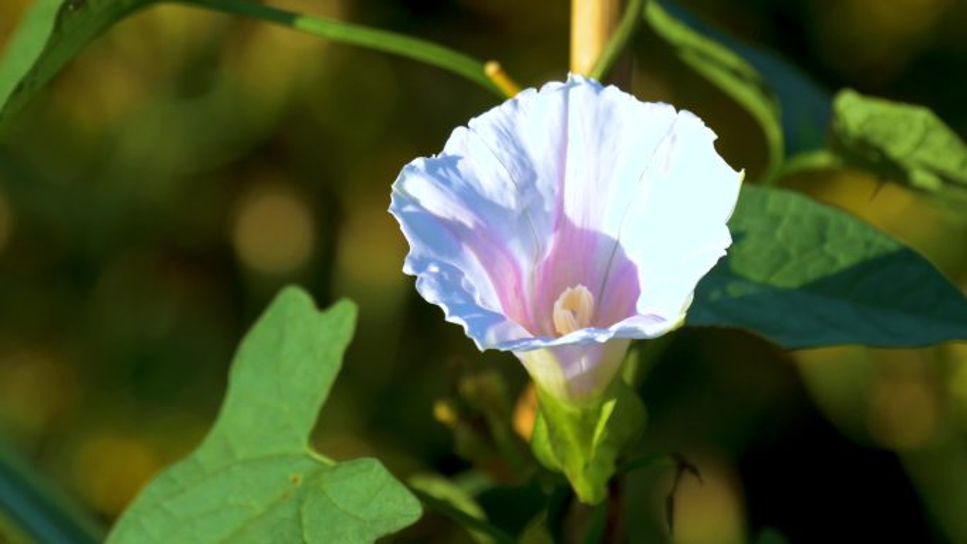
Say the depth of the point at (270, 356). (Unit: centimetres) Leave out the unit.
38.8
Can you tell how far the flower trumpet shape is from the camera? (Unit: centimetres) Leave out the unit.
34.1
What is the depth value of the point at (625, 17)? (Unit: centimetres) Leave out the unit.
38.5
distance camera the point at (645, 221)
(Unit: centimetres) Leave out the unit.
33.2
